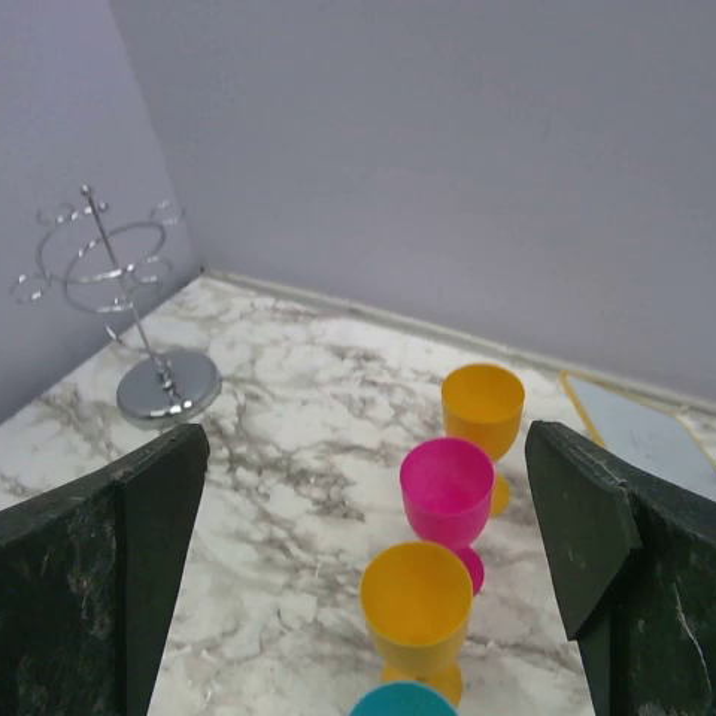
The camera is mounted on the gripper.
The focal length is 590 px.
1. Fingertips to the yellow cup at (416, 585), what's the distance (inches)? Format: JSON
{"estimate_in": 13.8}
2. How far should the hand move laterally to line up with the pink plastic cup at (446, 476) (inches)? Format: JSON Count right as positive.
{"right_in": 2.4}
3. Suppose you drive the end effector forward by 3 inches. Would you still come up short of the pink plastic cup at (446, 476)? Format: JSON
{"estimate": true}
